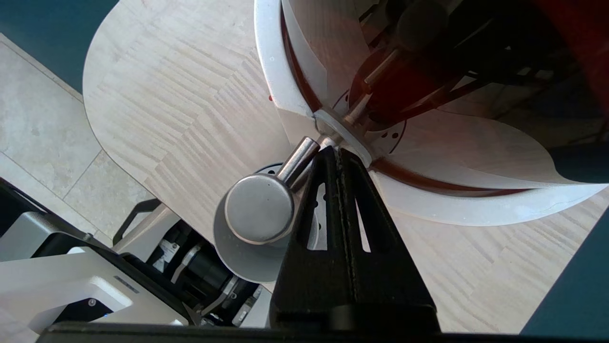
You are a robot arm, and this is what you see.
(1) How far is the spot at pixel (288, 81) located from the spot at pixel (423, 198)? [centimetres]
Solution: 8.0 centimetres.
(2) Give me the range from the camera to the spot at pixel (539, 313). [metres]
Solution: 0.340 metres.
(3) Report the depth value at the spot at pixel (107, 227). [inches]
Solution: 48.3 inches.
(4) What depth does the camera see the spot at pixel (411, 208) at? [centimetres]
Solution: 13.9 centimetres.
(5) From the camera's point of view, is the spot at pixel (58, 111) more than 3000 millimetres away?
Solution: No.
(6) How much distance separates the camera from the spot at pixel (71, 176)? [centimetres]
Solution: 126.4 centimetres.
